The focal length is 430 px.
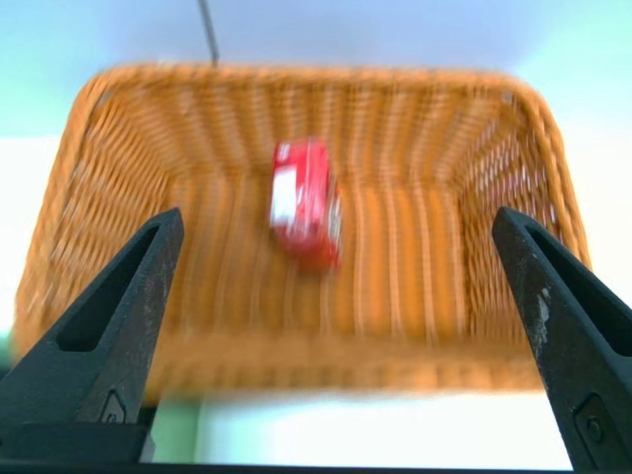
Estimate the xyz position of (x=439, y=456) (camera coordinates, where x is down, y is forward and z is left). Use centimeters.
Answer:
(13.7, 26.7, -7.7)

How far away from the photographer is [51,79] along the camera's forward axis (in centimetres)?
29.7

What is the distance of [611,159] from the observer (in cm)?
36.2

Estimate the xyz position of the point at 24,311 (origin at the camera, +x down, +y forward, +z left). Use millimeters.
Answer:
(38, 207, 146)

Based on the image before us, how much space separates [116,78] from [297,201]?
0.15m

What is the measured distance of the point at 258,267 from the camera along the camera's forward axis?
12.22 inches

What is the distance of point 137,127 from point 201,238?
0.298ft

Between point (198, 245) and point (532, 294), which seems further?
point (198, 245)

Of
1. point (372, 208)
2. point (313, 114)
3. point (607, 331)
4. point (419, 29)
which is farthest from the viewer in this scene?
point (372, 208)

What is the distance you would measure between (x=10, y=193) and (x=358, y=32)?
293mm

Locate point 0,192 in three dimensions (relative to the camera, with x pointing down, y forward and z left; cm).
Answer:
(-3.6, 33.0, 25.3)

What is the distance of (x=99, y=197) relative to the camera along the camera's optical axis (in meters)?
0.26

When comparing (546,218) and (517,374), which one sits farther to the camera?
(546,218)

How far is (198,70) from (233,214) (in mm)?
106

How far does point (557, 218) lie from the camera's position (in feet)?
0.78

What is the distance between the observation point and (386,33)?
0.26 meters

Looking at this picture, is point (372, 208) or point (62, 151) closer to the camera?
point (62, 151)

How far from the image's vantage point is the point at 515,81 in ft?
0.91

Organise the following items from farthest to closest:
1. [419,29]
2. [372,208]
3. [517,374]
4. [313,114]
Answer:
[372,208], [313,114], [419,29], [517,374]

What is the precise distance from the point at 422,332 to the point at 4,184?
0.34 meters

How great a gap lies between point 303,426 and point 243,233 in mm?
141

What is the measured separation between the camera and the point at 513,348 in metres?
0.24

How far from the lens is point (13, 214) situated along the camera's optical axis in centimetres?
32.2
